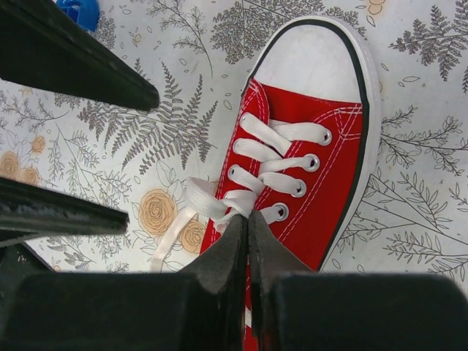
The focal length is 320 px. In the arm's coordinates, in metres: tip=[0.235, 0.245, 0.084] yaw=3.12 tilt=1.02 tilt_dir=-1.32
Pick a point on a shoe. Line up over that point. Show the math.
Shoe: at (300, 162)
Where the gripper would land: (295, 213)
Offset right in the picture ~ 0.017 m
Offset up in the picture ~ 0.028 m
Picture right, in the arm's axes = (cos(yaw), sin(yaw)) = (cos(3.12), sin(3.12)) = (-1.000, 0.022)
Picture up, in the arm's axes = (-sin(yaw), cos(yaw)) = (-0.022, -1.000)
Move = offset right * picture right + offset up * picture up = 0.017 * (-1.000, 0.022) + 0.028 * (-0.022, -1.000) = (-0.018, -0.028) m
New position = tip + move = (0.235, 0.245) + (-0.018, -0.028) = (0.217, 0.217) m
Distance to move = sqrt((-0.018)**2 + (-0.028)**2) = 0.033 m
Lined up already (within 0.02 m)? 0.033 >= 0.02, so no
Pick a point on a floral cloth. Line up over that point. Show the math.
Floral cloth: at (455, 219)
Where the gripper would land: (295, 213)
Offset right in the picture ~ 0.096 m
Offset up in the picture ~ -0.003 m
Picture right, in the arm's axes = (cos(yaw), sin(yaw)) = (cos(3.12), sin(3.12)) = (-1.000, 0.022)
Picture up, in the arm's axes = (-sin(yaw), cos(yaw)) = (-0.022, -1.000)
Move = offset right * picture right + offset up * picture up = 0.096 * (-1.000, 0.022) + (-0.003) * (-0.022, -1.000) = (-0.096, 0.005) m
New position = tip + move = (0.235, 0.245) + (-0.096, 0.005) = (0.139, 0.250) m
Distance to move = sqrt((-0.096)**2 + 0.005**2) = 0.096 m
Lined up already (within 0.02 m)? 0.096 >= 0.02, so no
